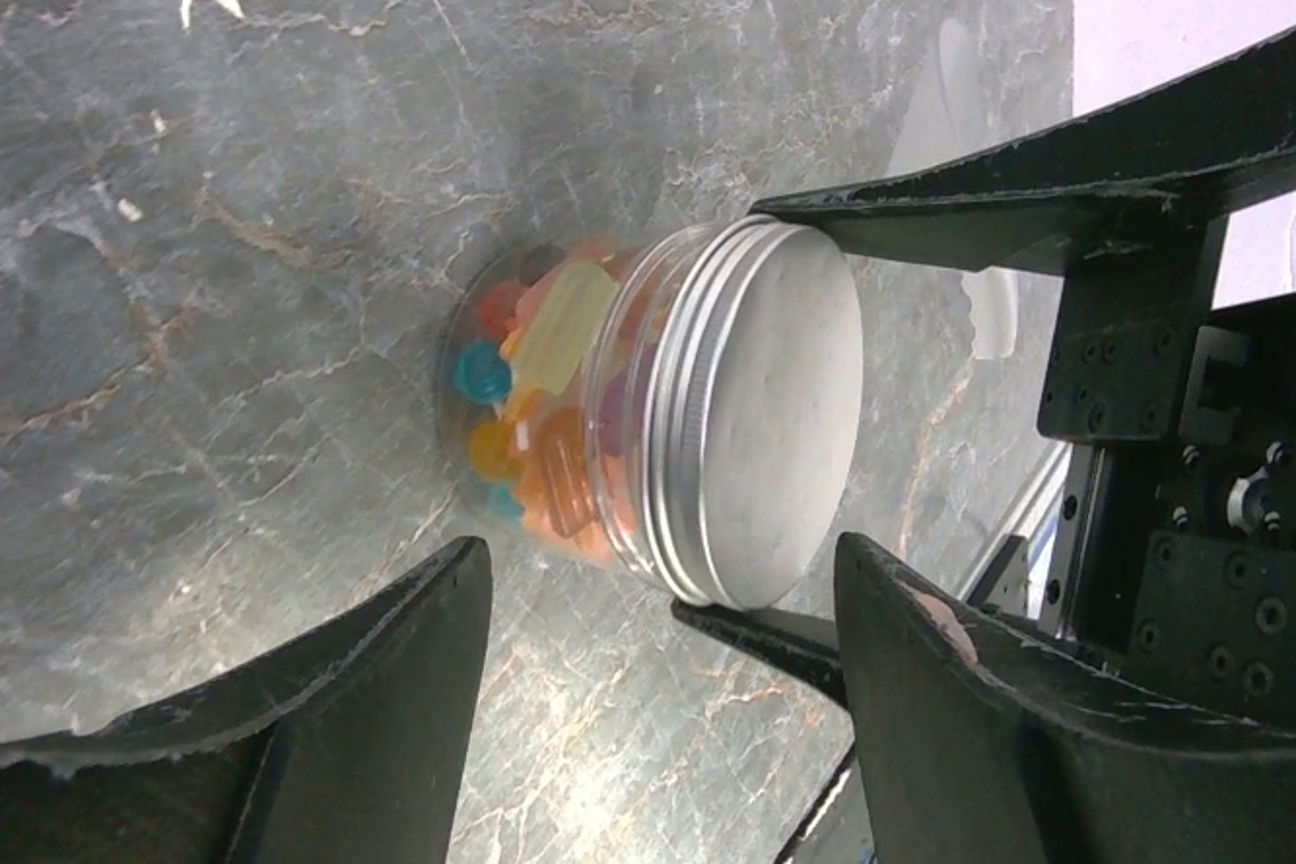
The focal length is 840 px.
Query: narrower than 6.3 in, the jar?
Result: yes
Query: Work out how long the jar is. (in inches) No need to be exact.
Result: 4 in
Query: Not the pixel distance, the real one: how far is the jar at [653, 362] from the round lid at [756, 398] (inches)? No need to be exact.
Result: 1 in
